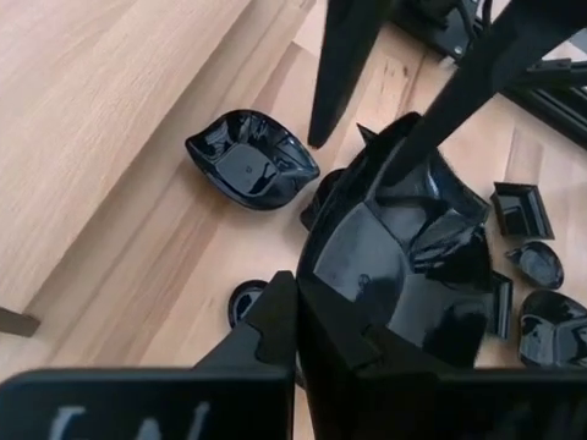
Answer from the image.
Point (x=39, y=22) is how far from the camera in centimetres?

It's about 26.3 centimetres away.

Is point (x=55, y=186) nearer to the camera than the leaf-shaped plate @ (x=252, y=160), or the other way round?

Looks like point (x=55, y=186).

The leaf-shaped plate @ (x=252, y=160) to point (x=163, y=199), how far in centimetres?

Around 7.6 centimetres, point to point.

